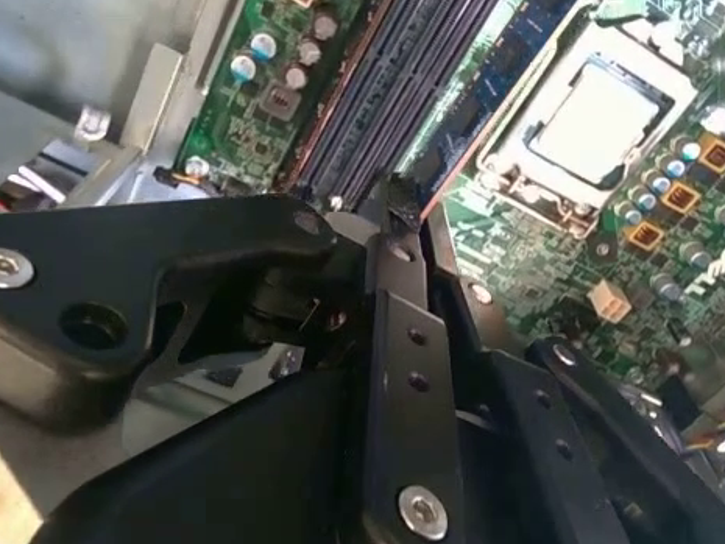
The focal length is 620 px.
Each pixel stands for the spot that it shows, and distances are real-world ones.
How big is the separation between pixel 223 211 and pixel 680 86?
165 millimetres

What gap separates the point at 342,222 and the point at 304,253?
1.00 inches

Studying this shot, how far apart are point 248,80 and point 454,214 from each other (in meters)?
0.087

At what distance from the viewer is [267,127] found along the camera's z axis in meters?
0.210

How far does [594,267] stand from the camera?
0.239m

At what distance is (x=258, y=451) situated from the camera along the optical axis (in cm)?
7.1

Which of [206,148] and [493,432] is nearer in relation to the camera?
[493,432]

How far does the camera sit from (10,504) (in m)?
0.063

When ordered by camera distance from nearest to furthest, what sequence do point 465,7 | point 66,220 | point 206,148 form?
point 66,220
point 465,7
point 206,148

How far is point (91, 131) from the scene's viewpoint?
0.667 feet

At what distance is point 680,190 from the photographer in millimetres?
214

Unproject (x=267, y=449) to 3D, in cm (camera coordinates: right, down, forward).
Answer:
(-1.1, 2.0, 7.2)

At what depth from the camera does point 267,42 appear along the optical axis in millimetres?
186

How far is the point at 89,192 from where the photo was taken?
19.3 centimetres

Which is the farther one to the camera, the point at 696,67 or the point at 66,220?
the point at 696,67

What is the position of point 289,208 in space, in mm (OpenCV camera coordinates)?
(-14, -12, 114)

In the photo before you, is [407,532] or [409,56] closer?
[407,532]

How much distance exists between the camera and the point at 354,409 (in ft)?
0.262

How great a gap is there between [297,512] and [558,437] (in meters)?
0.039

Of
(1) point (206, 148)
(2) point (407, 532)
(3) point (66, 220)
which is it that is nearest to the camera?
(2) point (407, 532)

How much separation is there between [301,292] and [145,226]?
0.097 feet

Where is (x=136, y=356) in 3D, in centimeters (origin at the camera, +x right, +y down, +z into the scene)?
(-2.5, 0.9, 7.0)

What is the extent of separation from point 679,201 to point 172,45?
187mm
